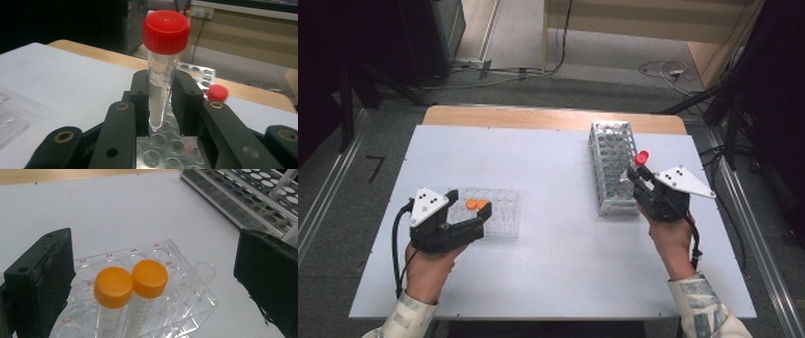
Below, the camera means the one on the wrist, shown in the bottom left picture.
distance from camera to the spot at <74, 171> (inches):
17.9
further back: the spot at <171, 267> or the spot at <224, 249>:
spot at <224, 249>
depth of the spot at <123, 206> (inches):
14.6
